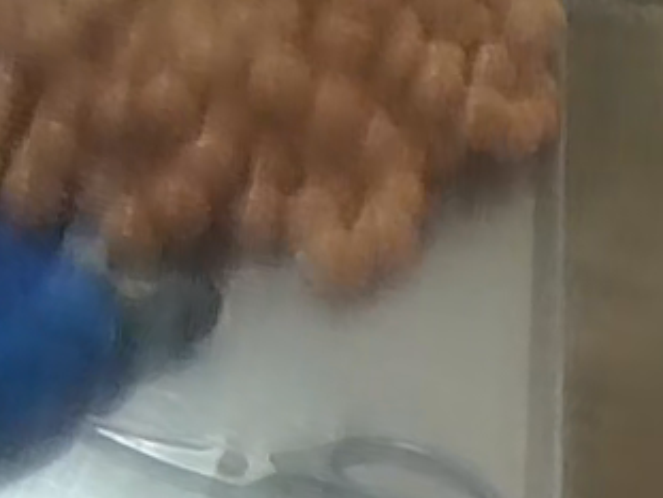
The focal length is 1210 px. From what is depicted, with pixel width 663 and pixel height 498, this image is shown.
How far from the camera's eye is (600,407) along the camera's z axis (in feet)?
6.13

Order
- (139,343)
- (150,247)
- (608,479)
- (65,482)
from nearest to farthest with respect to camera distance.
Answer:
(65,482) < (139,343) < (150,247) < (608,479)

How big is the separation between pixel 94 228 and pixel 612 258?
145.4cm

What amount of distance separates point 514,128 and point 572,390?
117.9cm

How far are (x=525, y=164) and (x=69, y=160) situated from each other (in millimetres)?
271

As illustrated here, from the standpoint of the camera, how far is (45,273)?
0.63 metres

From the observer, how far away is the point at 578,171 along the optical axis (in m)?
2.06

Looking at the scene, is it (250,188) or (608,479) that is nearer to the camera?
(250,188)

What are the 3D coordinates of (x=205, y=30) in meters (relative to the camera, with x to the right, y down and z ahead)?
(-0.068, -0.118, 0.662)

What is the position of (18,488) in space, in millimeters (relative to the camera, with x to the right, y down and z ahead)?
(-143, 109, 537)

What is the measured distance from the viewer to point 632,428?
6.113 ft

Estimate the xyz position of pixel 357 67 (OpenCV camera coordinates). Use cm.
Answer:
(1.4, -10.2, 69.3)

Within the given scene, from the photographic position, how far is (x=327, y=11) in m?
0.69

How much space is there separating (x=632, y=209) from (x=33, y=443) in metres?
1.63

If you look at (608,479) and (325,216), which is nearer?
(325,216)

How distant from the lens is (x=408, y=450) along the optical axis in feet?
1.88

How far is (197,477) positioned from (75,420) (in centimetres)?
6.8

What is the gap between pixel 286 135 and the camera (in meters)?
0.68

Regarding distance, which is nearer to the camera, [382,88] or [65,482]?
[65,482]

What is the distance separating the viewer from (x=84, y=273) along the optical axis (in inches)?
24.75

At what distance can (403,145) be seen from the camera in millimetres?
697

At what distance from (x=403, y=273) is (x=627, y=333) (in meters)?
1.33

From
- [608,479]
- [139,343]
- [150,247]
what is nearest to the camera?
[139,343]
